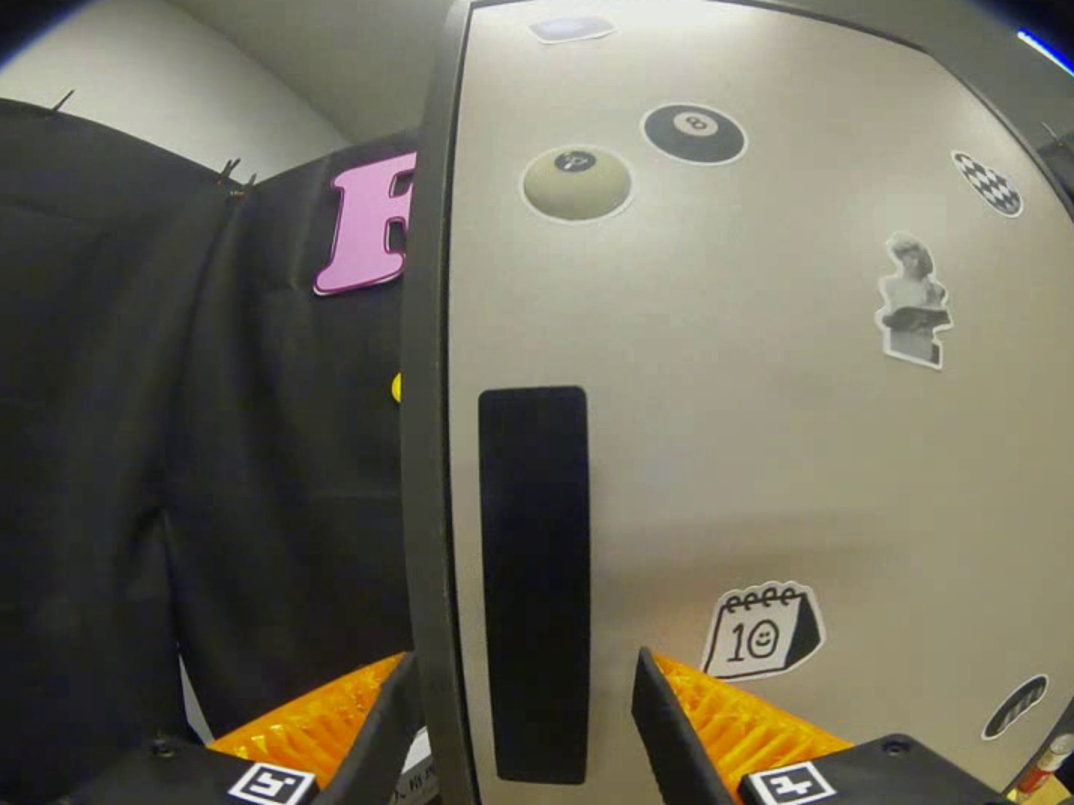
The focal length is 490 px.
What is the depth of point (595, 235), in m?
0.17
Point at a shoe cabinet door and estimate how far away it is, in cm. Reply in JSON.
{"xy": [856, 476], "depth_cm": 15.0}
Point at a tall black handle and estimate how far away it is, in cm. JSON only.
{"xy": [533, 581], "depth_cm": 16.3}
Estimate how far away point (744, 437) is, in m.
0.16
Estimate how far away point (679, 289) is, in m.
0.16
